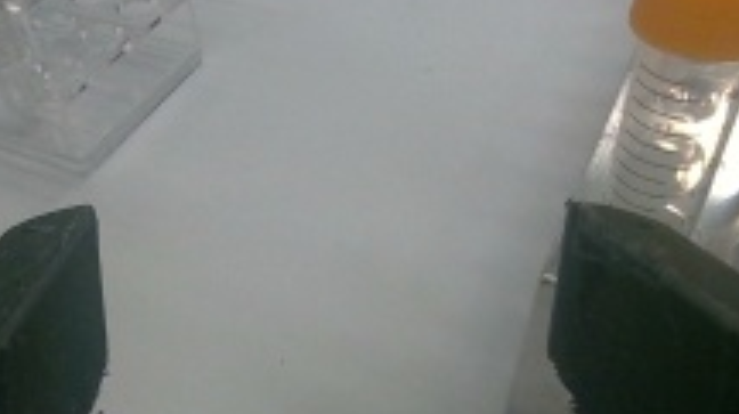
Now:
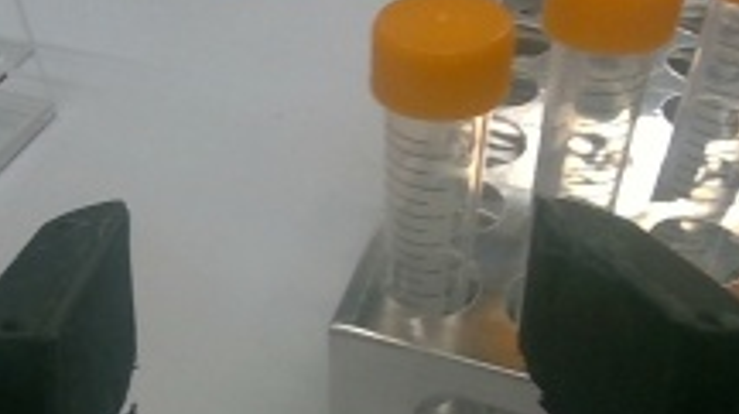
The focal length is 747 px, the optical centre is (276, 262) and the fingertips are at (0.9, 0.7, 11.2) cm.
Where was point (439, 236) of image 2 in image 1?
[674, 190]
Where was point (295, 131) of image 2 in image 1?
[446, 86]
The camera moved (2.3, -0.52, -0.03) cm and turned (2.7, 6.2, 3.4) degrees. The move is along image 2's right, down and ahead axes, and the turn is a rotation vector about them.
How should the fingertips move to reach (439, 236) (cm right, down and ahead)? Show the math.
Same point in image 1: (674, 190)
Lens distortion: small
Without the rotation = (674, 190) rotated by (-2.7, -6.2, -3.4) degrees = (571, 208)
Disparity in x = 571 - 439 = 132 px
Pixels from centre = 571 - 276 = 295 px
Depth = (focal length · move right - pixels from centre · move ahead) / disparity = (747 · 2.3 - 295 · (-0.03)) / 132 = (1718.1 - (-8.85)) / 132 = 1726.95 / 132 = 13.1 cm
Right of the camera = (x - centre x) · depth / focal length = (439 - 276) · 13.1 / 747 = 2.9 cm
Down from the camera = (y - centre y) · depth / focal length = (236 - 262) · 13.1 / 747 = -0.5 cm
Offset = (right, down, depth) - fingertips = (2.9, -0.5, 13.1) - (0.9, 0.7, 11.2) = (2.0, -1.2, 1.9) cm
Is that point where the fingertips would close? no
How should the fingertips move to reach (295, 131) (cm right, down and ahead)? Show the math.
Same point in image 1: (446, 86)
Lens distortion: small
Without the rotation = (446, 86) rotated by (-2.7, -6.2, -3.4) degrees = (352, 118)
Disparity in x = 352 - 295 = 57 px
Pixels from centre = 352 - 276 = 76 px
Depth = (focal length · move right - pixels from centre · move ahead) / disparity = (747 · 2.3 - 76 · (-0.03)) / 57 = (1718.1 - (-2.28)) / 57 = 1720.38 / 57 = 30.2 cm
Right of the camera = (x - centre x) · depth / focal length = (295 - 276) · 30.2 / 747 = 0.8 cm
Down from the camera = (y - centre y) · depth / focal length = (131 - 262) · 30.2 / 747 = -5.3 cm
Offset = (right, down, depth) - fingertips = (0.8, -5.3, 30.2) - (0.9, 0.7, 11.2) = (-0.1, -6.0, 19.0) cm
Is that point where the fingertips would close? no
